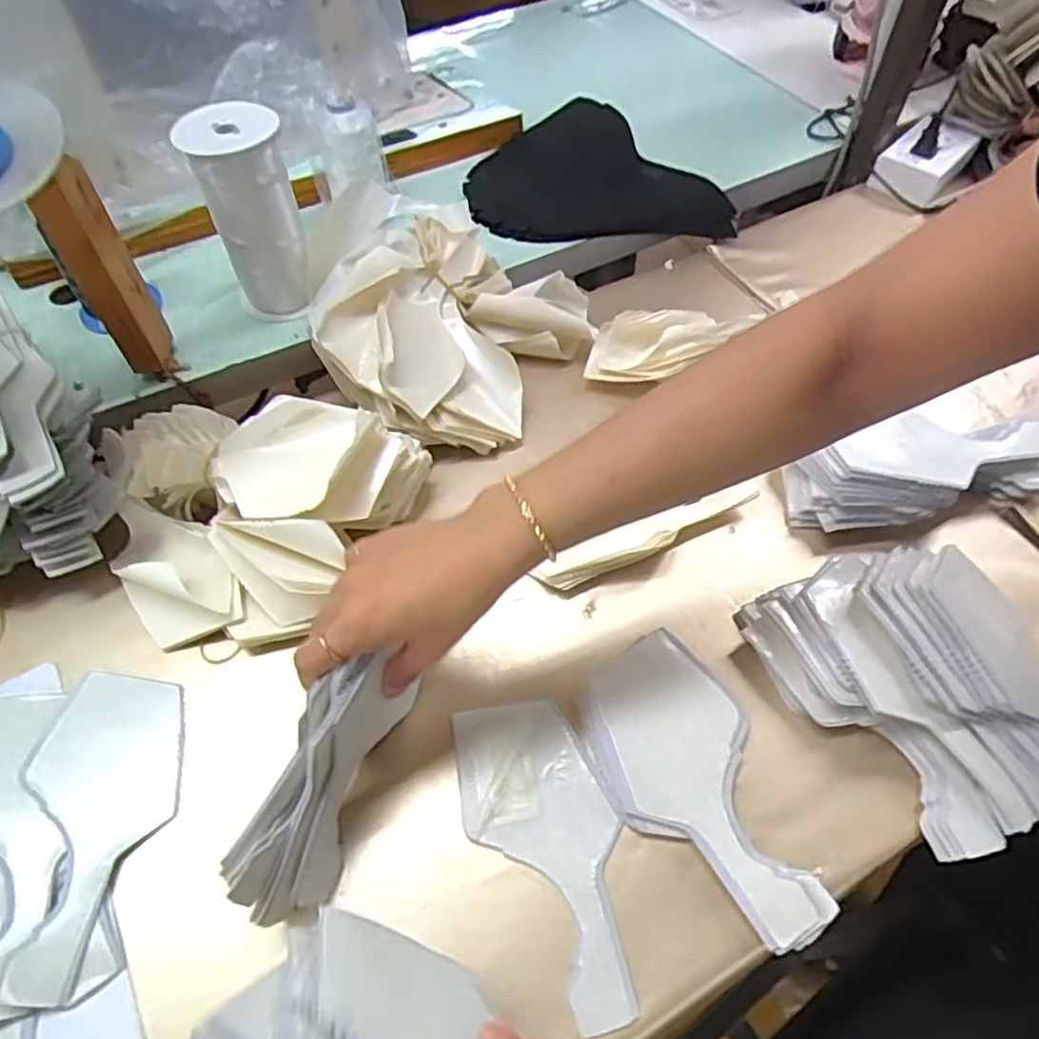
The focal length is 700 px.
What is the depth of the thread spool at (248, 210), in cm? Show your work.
Edges: (210, 103), (305, 310)
True span ≈ 19.3 cm
Span in pixels = √((305 − 210)² + (310 − 103)²) = 228 px
Depth = focal length × true span ÷ span in pixels = 700 × 19.3 ÷ 228 = 59.3 cm
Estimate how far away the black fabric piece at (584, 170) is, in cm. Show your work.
Edges: (465, 198), (725, 193)
True span ≈ 28.6 cm
Span in pixels = √((725 − 465)² + (198 − 193)²) = 260 px
Depth = focal length × true span ÷ span in pixels = 700 × 28.6 ÷ 260 = 77.0 cm
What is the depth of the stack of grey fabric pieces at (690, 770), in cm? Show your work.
Edges: (611, 658), (804, 946)
True span ≈ 21.5 cm
Span in pixels = √((804 − 611)² + (946 − 658)²) = 347 px
Depth = focal length × true span ÷ span in pixels = 700 × 21.5 ÷ 347 = 43.4 cm
